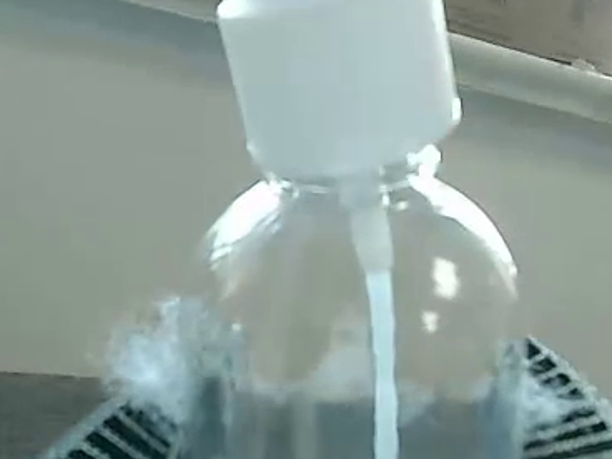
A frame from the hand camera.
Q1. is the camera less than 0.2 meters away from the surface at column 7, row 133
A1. No.

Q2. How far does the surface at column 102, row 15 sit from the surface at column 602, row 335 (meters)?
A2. It's about 0.459 meters.

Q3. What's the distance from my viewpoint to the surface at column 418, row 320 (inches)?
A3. I'd say 3.7 inches.

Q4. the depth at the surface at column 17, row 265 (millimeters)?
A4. About 440 millimeters from the camera.

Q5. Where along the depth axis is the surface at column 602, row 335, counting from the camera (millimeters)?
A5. That's 626 millimeters.

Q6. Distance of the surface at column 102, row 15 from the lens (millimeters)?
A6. It's 420 millimeters away.

